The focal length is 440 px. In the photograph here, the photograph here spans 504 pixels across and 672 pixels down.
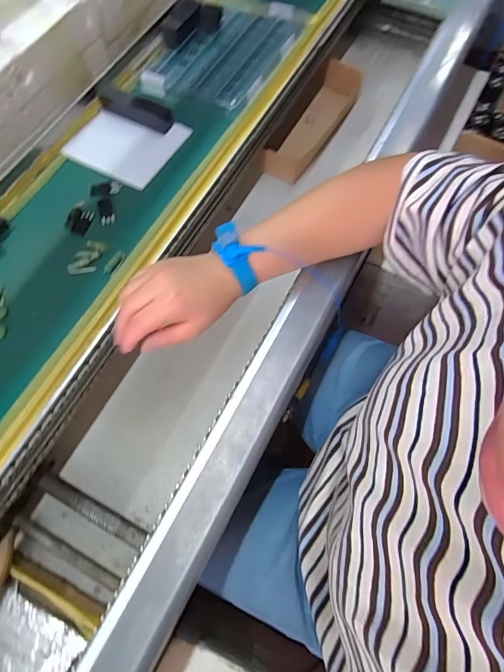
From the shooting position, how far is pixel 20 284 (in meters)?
0.463

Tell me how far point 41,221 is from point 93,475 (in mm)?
297

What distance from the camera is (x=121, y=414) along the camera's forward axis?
50.9 cm

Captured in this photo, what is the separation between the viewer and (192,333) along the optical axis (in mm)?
407

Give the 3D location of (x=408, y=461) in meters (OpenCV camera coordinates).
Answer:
(0.100, 0.081, 0.285)

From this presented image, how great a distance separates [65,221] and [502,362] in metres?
0.461

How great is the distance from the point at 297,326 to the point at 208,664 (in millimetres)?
413

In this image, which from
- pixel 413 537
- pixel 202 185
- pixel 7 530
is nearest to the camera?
pixel 413 537

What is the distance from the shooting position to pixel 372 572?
10.58 inches

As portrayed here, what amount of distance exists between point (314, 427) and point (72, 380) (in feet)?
1.110

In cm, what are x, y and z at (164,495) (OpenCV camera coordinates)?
(-9.8, 17.7, 47.9)

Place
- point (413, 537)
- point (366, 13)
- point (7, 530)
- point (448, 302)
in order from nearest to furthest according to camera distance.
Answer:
point (413, 537) → point (448, 302) → point (7, 530) → point (366, 13)

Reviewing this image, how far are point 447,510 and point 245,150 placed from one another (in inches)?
18.76

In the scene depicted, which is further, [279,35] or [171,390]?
[279,35]

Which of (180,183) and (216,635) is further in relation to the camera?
(216,635)

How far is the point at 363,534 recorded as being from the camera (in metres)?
0.288

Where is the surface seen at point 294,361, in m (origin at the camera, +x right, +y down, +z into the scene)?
(0.040, 0.026, 0.435)

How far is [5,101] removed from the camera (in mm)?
555

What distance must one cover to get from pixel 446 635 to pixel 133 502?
34.8 cm

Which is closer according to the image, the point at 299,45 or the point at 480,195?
the point at 480,195

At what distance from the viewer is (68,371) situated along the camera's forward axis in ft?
1.395

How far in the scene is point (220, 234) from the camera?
41.1 centimetres

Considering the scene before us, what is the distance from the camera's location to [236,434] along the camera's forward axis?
39.7cm
